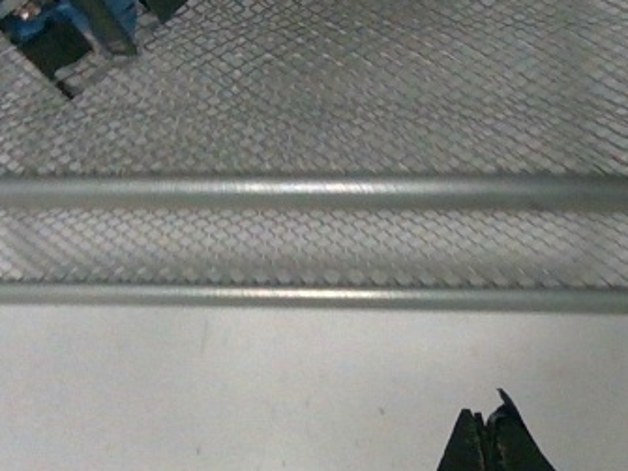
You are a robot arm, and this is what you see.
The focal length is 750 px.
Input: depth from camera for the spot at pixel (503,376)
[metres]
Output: roughly 0.205 m
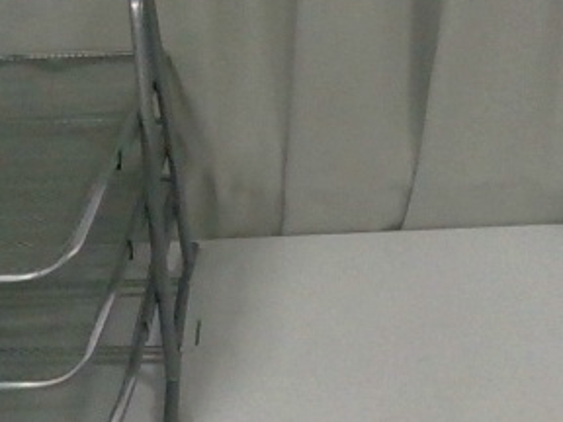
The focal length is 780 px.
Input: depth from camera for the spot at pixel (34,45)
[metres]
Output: roughly 0.642 m
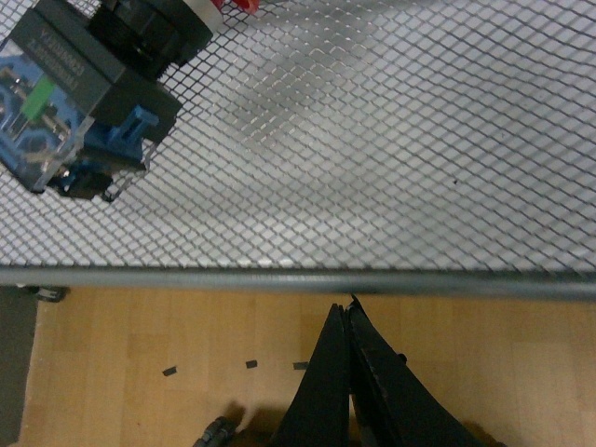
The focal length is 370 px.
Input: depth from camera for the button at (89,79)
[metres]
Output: roughly 0.097 m
